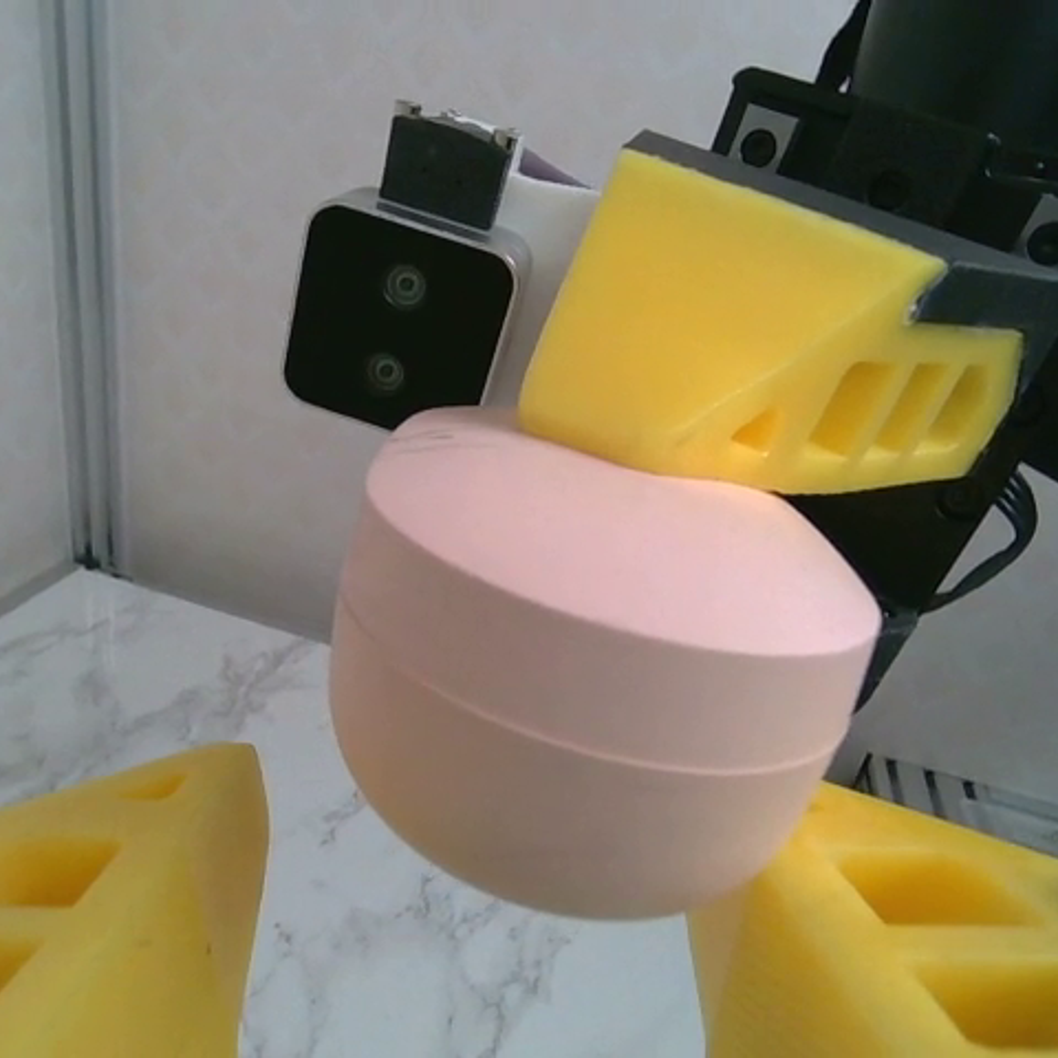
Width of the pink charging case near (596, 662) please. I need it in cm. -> 3.6 cm
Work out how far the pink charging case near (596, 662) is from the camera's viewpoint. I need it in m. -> 0.051 m
